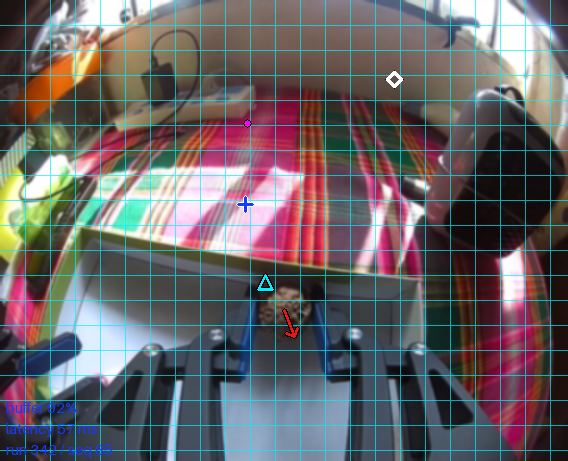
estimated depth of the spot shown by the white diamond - 27.0cm
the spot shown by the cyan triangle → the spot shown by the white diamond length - 39.5cm
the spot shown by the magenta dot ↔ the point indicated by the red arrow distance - 25.1cm
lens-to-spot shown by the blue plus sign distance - 17.4cm
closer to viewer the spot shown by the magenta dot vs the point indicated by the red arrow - the point indicated by the red arrow
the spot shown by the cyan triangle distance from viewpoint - 12.8cm
